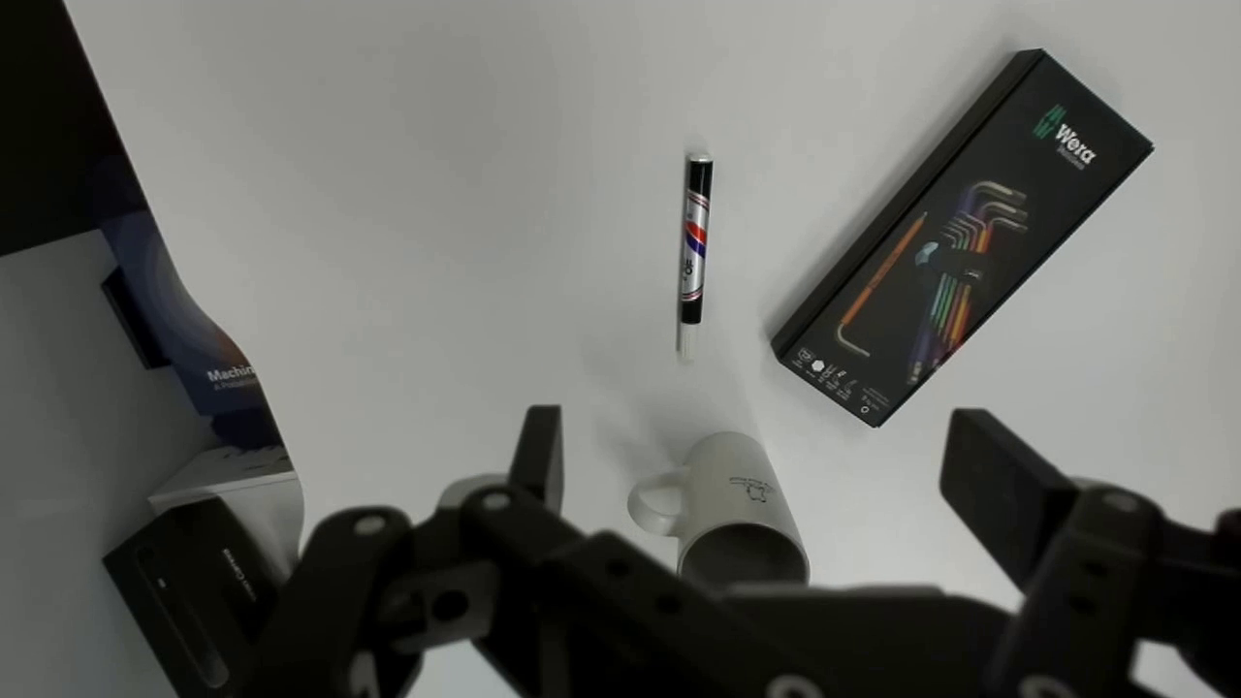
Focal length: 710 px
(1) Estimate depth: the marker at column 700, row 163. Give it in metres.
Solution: 0.467 m
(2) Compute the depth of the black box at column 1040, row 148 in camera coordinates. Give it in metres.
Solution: 0.433 m
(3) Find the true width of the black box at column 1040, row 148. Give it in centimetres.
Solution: 9.8 cm
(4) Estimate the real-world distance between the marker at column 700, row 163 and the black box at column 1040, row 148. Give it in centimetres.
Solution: 20.6 cm
